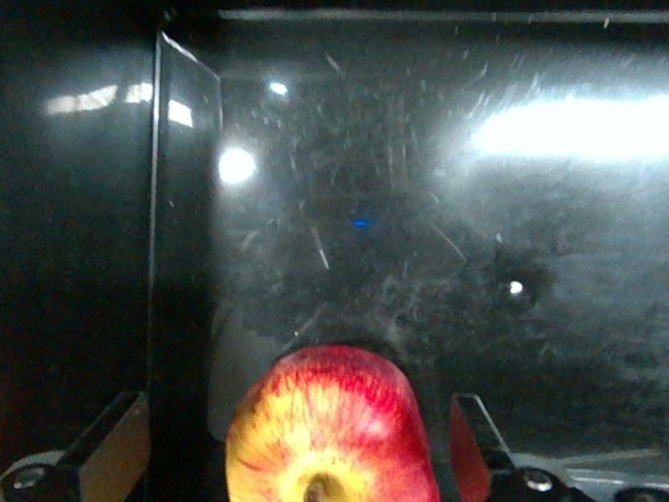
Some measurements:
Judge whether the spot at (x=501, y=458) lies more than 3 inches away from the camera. yep
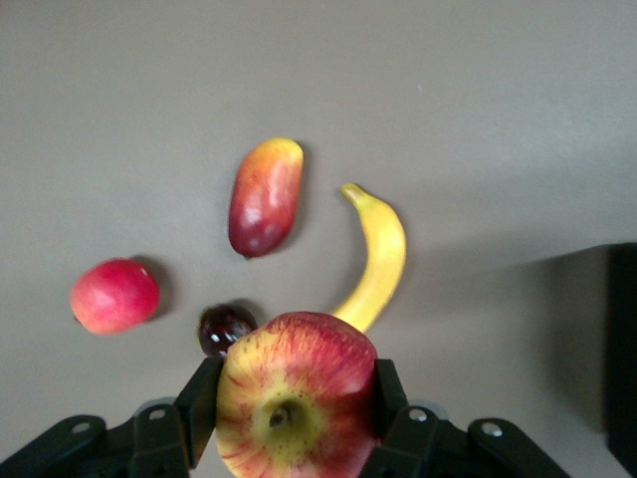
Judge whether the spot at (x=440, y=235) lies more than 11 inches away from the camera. yep
